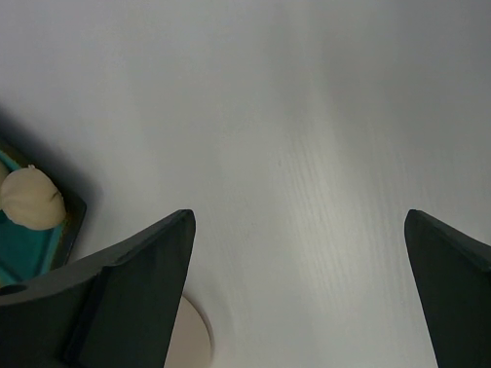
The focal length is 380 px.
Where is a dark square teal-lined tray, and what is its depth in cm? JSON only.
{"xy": [22, 253], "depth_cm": 40.3}
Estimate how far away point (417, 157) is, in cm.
24.6
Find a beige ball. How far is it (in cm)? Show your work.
Pixel: (31, 199)
Endpoints: (12, 172), (49, 228)
Size in the image = √((49 - 12)² + (228 - 172)²) = 67 px
Real size ≈ 5.8 cm
Distance from the camera = focal length × real size / size in the image = 380 × 5.8 / 67 = 32.9 cm
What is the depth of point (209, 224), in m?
0.317
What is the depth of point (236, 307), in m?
0.327
